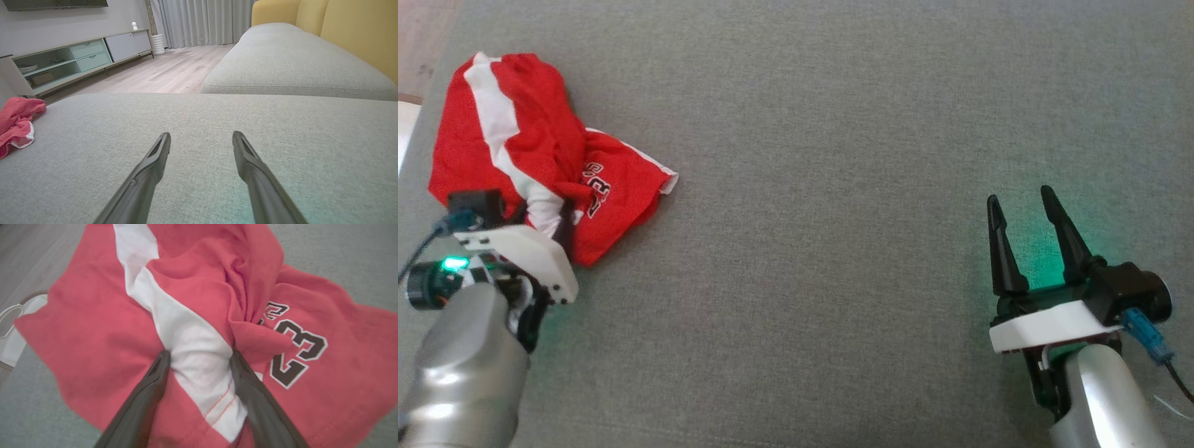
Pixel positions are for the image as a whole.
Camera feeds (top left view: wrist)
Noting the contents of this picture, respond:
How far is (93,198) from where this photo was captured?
0.142 meters

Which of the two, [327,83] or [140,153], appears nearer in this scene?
[140,153]

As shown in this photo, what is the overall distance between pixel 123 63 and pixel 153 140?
3003 millimetres

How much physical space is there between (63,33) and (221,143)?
255.3 cm

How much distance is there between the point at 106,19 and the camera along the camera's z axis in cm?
222.9

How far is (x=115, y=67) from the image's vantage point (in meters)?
2.593

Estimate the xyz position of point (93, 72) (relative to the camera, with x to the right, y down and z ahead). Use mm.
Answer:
(-1479, -727, 2117)

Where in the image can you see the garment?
(15, 124)

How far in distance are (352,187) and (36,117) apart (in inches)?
22.21

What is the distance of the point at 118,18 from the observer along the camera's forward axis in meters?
2.415

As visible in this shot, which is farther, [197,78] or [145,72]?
[145,72]

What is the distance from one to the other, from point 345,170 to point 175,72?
75.59 inches

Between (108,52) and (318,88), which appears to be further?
(108,52)

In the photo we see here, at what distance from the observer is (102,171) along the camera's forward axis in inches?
6.60

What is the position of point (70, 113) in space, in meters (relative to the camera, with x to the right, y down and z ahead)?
(-0.284, -0.026, 0.330)

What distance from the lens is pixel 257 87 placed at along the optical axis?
0.437 metres

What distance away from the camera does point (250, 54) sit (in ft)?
2.022

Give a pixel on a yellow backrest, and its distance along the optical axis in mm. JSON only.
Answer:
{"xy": [357, 28], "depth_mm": 608}

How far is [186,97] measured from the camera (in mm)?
334

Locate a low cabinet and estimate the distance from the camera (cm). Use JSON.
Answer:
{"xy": [77, 58], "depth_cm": 168.5}
